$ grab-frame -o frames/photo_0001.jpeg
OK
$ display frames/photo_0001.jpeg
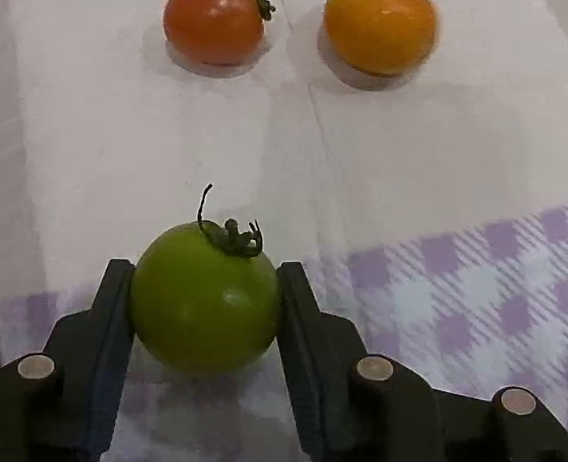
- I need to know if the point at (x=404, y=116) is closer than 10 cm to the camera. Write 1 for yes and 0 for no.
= 0
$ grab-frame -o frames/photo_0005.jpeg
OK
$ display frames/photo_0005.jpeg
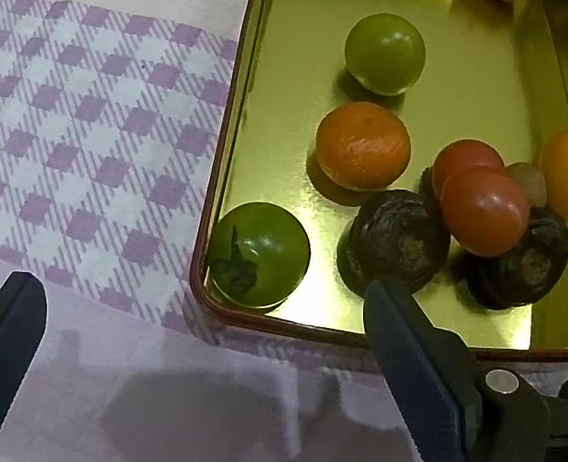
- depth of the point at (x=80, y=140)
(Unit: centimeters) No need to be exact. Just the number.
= 20
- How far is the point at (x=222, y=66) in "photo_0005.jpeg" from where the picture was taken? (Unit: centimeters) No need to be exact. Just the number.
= 22
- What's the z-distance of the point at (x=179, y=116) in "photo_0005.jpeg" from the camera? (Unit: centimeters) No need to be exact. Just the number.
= 21
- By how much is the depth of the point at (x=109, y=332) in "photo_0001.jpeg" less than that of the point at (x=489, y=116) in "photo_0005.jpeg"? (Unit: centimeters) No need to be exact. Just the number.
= 14
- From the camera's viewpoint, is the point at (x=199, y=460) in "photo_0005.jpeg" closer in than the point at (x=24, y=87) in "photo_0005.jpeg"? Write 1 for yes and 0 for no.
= 1
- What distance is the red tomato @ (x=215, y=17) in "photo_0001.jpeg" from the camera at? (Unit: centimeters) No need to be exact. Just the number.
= 14
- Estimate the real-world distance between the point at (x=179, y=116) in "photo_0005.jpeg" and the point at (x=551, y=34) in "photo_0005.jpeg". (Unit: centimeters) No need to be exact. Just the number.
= 22
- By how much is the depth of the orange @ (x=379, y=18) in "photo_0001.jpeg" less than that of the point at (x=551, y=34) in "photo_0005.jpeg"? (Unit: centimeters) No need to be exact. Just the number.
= 11
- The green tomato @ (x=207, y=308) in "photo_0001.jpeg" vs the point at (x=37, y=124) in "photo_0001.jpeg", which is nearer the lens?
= green tomato @ (x=207, y=308) in "photo_0001.jpeg"
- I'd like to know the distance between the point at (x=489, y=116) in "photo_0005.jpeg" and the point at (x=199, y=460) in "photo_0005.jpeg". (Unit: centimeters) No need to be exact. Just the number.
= 20
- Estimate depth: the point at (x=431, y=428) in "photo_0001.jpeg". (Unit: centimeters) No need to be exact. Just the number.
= 7
